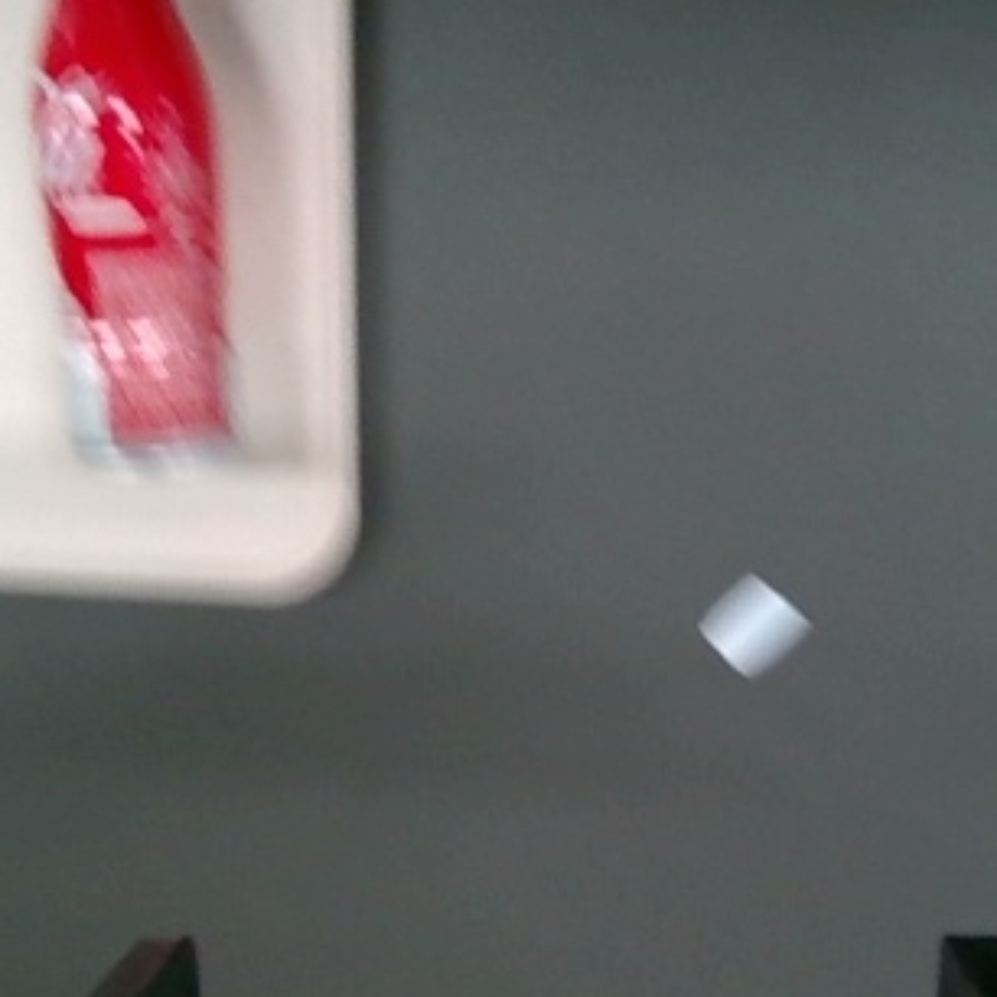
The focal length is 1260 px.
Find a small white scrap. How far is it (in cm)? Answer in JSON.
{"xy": [747, 623], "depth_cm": 43.8}
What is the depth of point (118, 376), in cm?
37.9
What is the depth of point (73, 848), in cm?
47.1
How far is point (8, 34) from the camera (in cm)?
40.1
